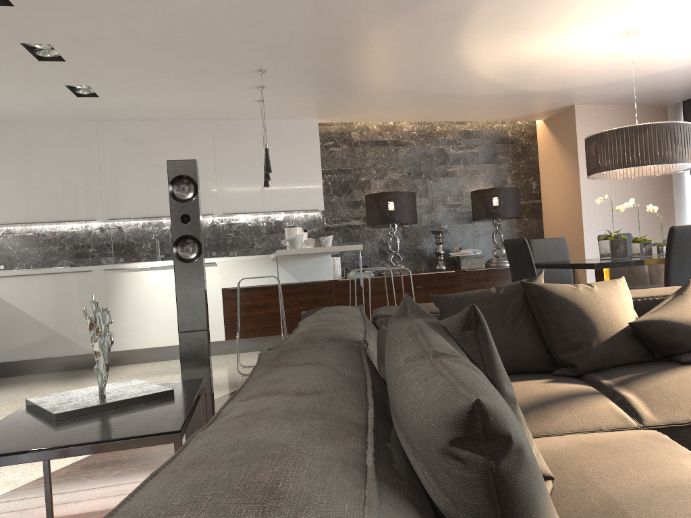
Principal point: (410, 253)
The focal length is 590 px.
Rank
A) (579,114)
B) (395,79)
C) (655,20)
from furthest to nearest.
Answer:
(579,114) > (395,79) > (655,20)

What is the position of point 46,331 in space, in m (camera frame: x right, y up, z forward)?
(-3.47, -0.75, 5.67)

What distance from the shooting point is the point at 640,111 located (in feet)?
23.4

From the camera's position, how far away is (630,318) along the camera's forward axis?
7.44 feet

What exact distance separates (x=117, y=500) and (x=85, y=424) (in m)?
1.26

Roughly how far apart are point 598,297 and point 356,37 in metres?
2.90

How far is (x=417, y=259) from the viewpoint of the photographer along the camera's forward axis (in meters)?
7.33

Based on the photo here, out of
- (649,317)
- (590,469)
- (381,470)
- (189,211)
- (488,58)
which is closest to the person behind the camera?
(381,470)

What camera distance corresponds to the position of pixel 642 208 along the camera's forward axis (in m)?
7.11

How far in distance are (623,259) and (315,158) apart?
12.2 ft

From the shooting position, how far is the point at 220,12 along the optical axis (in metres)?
3.73

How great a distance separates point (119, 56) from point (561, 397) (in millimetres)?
4107

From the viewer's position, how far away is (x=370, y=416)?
2.88ft

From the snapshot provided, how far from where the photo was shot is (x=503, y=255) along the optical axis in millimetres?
7232

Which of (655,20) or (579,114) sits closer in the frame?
(655,20)

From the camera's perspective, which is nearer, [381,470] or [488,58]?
[381,470]

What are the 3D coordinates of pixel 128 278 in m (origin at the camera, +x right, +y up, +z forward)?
(-2.78, -0.25, 5.85)

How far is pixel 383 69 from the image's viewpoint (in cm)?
510

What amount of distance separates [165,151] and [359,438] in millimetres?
6221

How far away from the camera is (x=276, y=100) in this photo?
19.1 feet

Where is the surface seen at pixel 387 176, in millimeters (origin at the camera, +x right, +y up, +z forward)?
(-290, 938, 7254)

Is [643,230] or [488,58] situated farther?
[643,230]

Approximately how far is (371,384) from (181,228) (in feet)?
3.89
